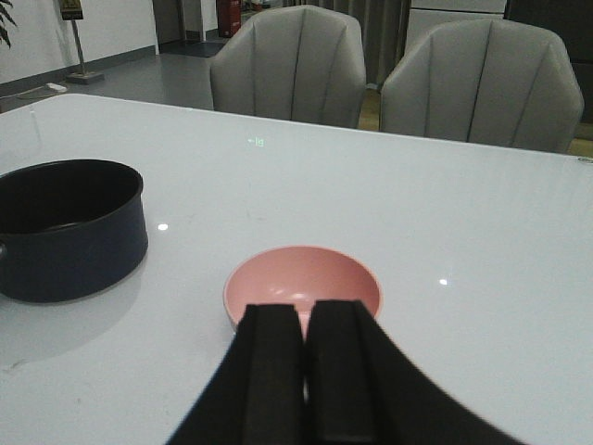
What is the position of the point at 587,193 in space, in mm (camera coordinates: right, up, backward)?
(436, 28, -682)

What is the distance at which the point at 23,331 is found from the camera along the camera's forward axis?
419 millimetres

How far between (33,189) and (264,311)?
50.6 cm

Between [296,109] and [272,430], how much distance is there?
1383 millimetres

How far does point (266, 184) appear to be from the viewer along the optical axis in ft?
2.266

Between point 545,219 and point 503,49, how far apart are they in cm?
72.2

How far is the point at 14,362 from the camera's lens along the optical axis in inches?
15.20

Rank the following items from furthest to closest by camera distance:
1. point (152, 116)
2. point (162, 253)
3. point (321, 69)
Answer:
point (321, 69), point (152, 116), point (162, 253)

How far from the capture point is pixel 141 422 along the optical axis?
1.116 ft

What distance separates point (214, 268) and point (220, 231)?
7.7 centimetres

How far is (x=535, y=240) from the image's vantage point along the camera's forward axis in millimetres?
568

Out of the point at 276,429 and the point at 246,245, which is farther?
the point at 246,245

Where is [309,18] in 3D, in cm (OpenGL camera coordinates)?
(4.5, 57.1, -135.3)

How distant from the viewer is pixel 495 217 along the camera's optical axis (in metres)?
0.614

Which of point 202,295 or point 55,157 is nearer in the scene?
point 202,295

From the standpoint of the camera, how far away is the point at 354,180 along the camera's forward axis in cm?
70.8

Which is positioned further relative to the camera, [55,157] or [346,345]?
[55,157]

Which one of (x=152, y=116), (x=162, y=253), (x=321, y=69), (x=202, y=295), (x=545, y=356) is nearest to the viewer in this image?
(x=545, y=356)

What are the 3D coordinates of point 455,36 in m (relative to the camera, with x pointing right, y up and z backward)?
(0.421, 0.457, -1.199)

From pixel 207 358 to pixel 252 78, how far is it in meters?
1.140

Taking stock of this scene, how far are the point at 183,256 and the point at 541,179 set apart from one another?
0.560 metres

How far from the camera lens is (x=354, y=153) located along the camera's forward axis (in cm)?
80.6

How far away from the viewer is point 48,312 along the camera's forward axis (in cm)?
44.0
